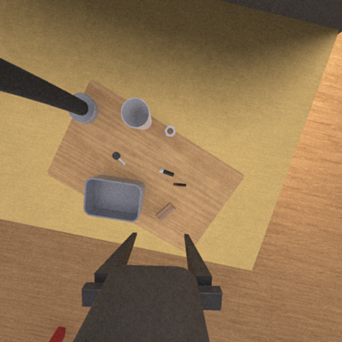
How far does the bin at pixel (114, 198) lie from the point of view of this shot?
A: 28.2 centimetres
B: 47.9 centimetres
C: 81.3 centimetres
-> B
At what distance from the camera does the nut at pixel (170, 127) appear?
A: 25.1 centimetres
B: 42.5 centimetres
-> B
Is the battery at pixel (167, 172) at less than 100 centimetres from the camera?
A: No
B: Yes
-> B
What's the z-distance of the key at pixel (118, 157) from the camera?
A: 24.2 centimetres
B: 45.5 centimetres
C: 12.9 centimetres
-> B
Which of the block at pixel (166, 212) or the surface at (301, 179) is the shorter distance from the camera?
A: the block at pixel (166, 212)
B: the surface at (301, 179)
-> A
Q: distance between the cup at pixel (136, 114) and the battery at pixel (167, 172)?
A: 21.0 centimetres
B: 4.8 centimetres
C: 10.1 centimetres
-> A
